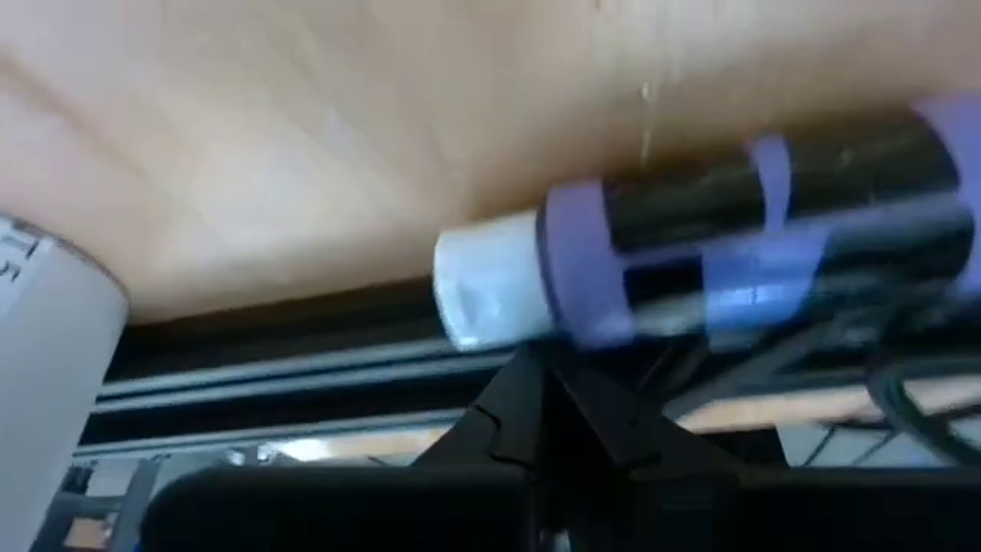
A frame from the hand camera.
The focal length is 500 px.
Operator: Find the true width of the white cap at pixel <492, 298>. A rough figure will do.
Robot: Approx. 1 inch.
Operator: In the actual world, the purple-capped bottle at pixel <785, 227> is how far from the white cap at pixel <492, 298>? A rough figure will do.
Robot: Approx. 2 inches.
